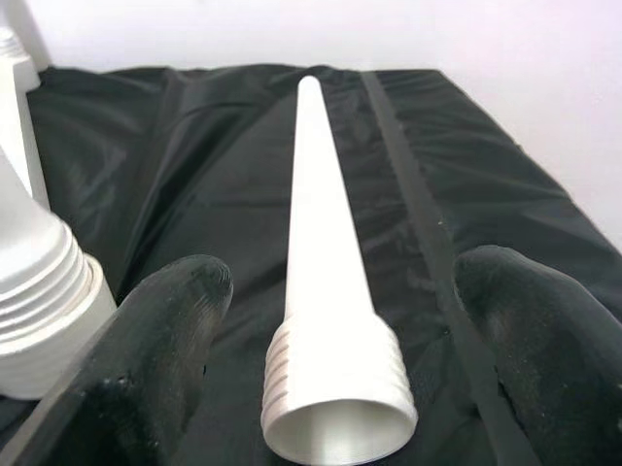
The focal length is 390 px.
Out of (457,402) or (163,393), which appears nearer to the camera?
(163,393)

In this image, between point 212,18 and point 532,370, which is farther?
point 212,18

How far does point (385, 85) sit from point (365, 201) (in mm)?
203

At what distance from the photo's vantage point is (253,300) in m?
0.208

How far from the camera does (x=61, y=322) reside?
5.54 inches

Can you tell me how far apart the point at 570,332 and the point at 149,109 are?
39.8cm

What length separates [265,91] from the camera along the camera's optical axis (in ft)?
1.363

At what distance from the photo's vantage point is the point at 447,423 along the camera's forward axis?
147 millimetres

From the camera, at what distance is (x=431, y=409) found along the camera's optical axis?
0.497ft

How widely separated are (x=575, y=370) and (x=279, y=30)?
1.459 feet

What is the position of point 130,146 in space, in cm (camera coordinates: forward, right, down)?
(33.2, -15.1, -6.9)

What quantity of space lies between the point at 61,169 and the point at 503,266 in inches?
13.09

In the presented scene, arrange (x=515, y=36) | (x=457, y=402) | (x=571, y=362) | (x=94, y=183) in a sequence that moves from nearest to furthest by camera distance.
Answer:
(x=571, y=362), (x=457, y=402), (x=94, y=183), (x=515, y=36)

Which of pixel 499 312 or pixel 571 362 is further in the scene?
pixel 499 312

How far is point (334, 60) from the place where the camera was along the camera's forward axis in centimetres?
44.4

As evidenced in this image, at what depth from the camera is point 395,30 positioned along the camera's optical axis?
16.58 inches

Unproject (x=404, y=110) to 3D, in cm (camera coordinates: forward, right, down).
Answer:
(38.0, 9.1, -11.3)

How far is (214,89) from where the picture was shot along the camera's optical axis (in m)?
0.394

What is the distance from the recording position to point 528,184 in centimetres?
27.6

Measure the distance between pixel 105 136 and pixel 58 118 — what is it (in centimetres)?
6.5

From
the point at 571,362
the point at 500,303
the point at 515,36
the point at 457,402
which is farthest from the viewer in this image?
the point at 515,36

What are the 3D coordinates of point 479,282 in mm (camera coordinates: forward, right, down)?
(91, 39, 13)

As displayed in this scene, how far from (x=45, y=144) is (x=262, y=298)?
26.2 centimetres
